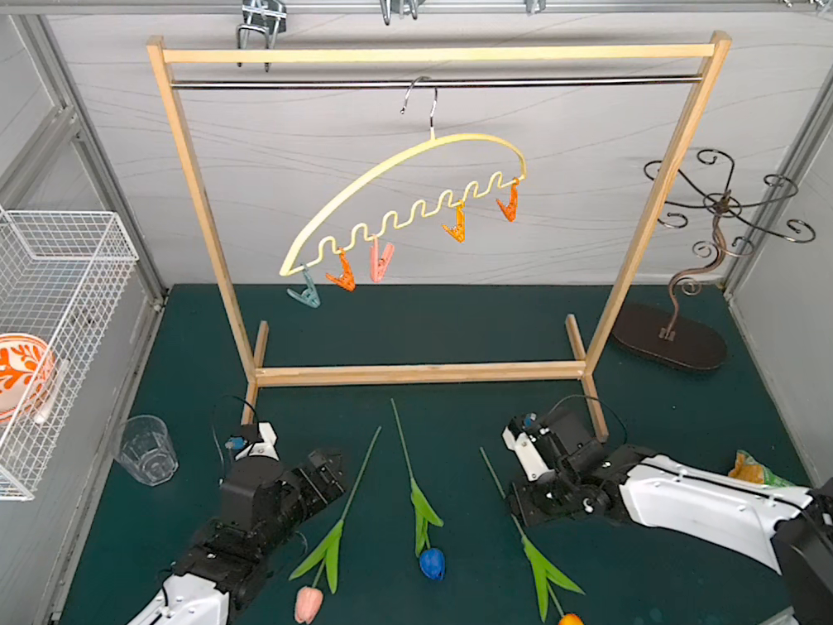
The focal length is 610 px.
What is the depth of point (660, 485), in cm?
60.7
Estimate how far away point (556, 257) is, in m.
1.223
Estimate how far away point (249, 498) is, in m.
0.637
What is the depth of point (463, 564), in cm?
87.1
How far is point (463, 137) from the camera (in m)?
0.746
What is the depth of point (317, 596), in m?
0.829
